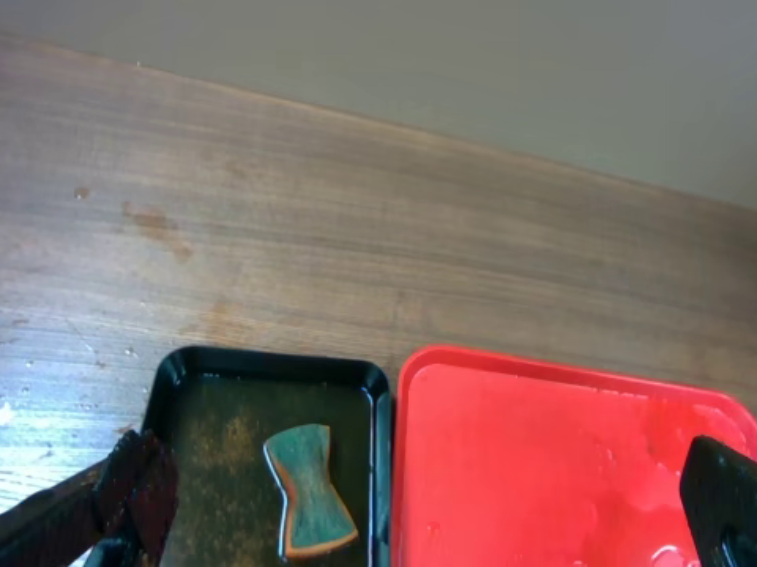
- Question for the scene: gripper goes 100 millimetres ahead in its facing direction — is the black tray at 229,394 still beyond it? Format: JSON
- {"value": true}
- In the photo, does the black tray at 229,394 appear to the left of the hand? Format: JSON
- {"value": true}
